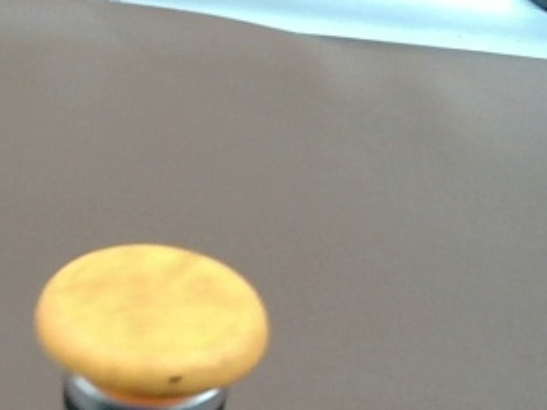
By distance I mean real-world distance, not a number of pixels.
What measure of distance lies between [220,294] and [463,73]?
44.4 cm

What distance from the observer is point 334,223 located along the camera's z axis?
0.314 m

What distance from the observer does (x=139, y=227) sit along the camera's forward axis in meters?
0.286

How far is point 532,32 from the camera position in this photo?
705 mm

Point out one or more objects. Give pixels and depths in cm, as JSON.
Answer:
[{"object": "button", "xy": [152, 332], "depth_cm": 10.9}]

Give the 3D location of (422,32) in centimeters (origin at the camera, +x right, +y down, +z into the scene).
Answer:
(12.1, -14.1, 65.1)

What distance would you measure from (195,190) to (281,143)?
0.247ft

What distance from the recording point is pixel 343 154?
1.250 ft

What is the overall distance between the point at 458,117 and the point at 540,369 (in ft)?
0.761

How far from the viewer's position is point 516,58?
1.908ft

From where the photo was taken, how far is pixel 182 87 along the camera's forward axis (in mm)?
435

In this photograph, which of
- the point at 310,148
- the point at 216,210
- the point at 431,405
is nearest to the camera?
the point at 431,405

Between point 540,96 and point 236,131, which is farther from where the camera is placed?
point 540,96

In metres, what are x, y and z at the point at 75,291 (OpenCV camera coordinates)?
(-0.032, 0.014, 0.115)

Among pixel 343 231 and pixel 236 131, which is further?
pixel 236 131

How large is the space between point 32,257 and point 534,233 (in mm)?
215

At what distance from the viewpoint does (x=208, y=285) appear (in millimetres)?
121

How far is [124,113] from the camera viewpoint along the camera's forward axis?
0.386 meters
